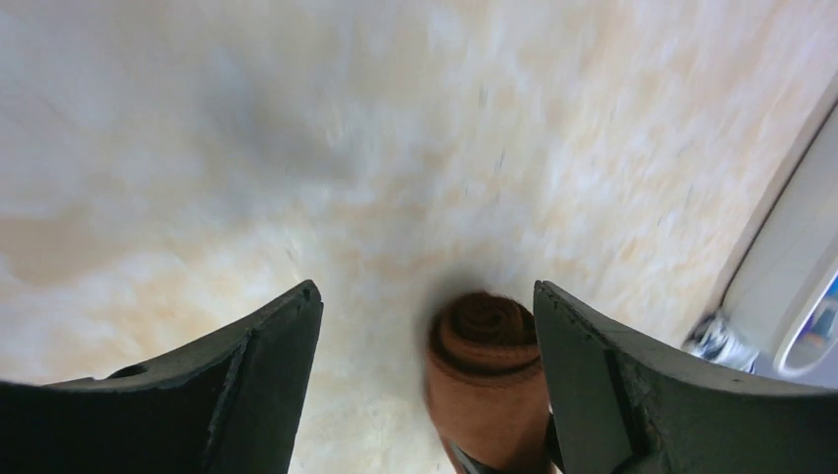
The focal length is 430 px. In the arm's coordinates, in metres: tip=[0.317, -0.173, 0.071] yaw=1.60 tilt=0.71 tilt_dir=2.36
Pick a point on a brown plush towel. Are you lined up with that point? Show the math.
Brown plush towel: at (487, 385)
Where the gripper would land if lowered vertically: (356, 234)
Error right in the image: about 0.041 m
Error up in the image: about -0.069 m
Image right, in the arm's axes = (cos(yaw), sin(yaw)) = (cos(1.60), sin(1.60)) = (-0.029, 1.000)
Image up, in the arm's axes = (-sin(yaw), cos(yaw)) = (-1.000, -0.029)
Move = error right * image right + error up * image up = 0.041 * (-0.029, 1.000) + (-0.069) * (-1.000, -0.029) = (0.068, 0.043) m
New position = tip + move = (0.317, -0.173) + (0.068, 0.043) = (0.385, -0.130) m
Distance to move = sqrt(0.068^2 + 0.043^2) = 0.080 m
Lined up (within 0.02 m)? 0.080 >= 0.02, so no
